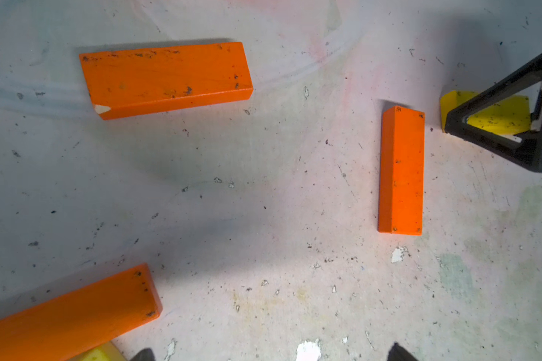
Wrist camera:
Input: To get the yellow block located at (x=505, y=118) straight ahead of the gripper, up or down in its camera view?
Options: down | up
Output: up
Input: Is the orange building block located at (x=7, y=351) less than 8.5 centimeters from the gripper's fingertips?
Options: No | Yes
Output: No
Input: Estimate how much forward motion is left before the fingertips draw even with the yellow block located at (x=505, y=118).
Options: 3.0 centimeters | 8.5 centimeters | 14.4 centimeters | 5.0 centimeters
Output: 14.4 centimeters
Input: Which way should I jog the tool to line it up with the yellow block located at (x=505, y=118), left or right?
Options: right | left
Output: right
